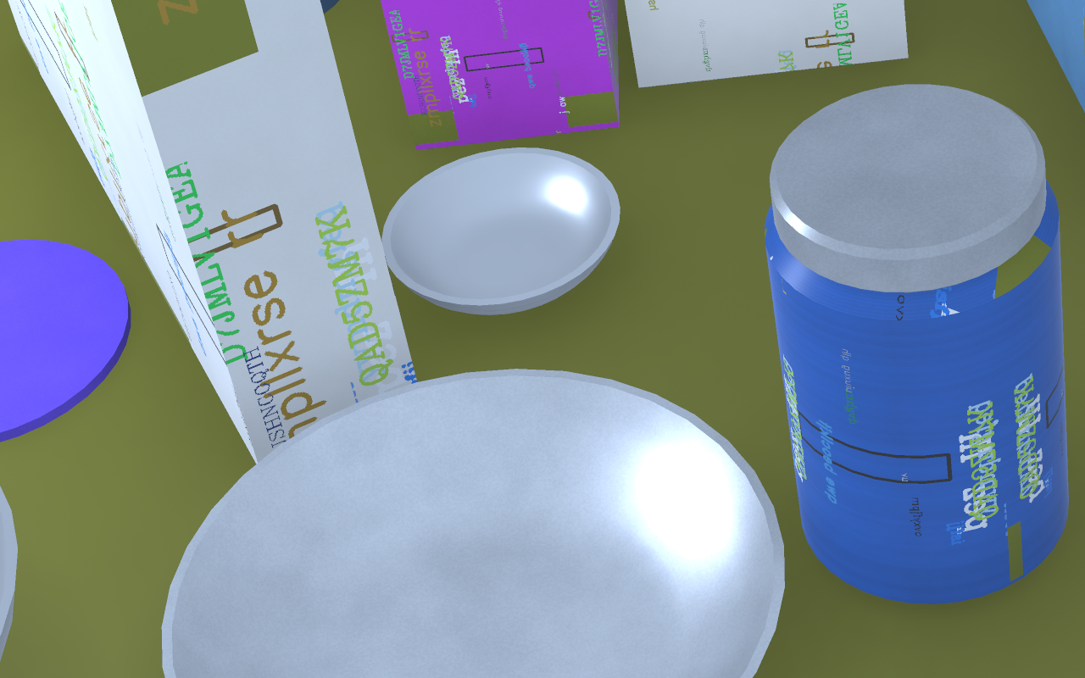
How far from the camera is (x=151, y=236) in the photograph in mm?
893

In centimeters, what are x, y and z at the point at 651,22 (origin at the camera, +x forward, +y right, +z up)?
(96.2, 3.9, 11.2)

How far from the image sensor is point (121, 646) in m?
0.819

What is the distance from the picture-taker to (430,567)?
2.682 feet

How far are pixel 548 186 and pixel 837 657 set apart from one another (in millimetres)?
230

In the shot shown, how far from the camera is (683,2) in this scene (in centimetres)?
95.6

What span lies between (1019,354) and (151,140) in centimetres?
25.5

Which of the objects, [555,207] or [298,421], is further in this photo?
[555,207]

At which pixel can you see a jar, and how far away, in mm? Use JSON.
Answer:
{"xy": [921, 341], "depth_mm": 705}

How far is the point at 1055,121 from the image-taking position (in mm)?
933

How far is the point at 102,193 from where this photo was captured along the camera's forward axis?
3.235 feet

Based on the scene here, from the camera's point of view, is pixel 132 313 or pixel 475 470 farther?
pixel 132 313

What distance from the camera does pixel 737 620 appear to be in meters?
0.763

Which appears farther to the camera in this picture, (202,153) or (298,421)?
(298,421)

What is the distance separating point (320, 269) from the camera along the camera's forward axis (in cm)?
82.7

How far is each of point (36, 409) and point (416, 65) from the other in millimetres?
179

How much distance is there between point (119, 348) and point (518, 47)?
0.172 m

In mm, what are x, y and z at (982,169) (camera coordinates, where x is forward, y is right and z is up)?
(709, 115, 44)
